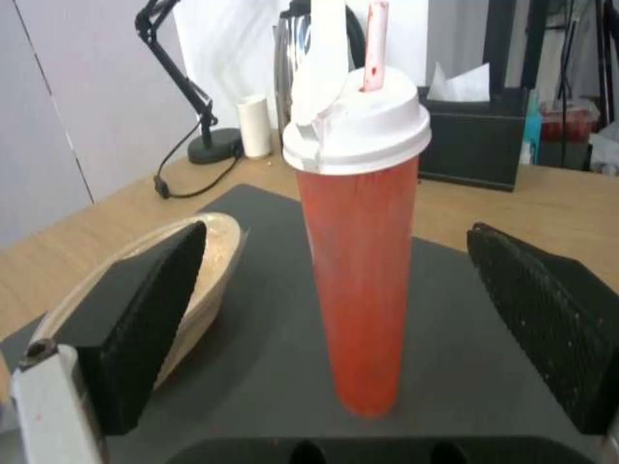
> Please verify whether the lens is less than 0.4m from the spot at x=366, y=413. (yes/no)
Yes.
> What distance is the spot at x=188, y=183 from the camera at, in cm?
67.8cm.
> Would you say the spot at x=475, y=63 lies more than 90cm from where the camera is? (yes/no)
No.
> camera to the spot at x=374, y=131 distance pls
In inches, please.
6.1in.
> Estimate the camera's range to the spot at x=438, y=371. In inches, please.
11.0in.
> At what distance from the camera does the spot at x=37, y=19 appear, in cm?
86.3cm.
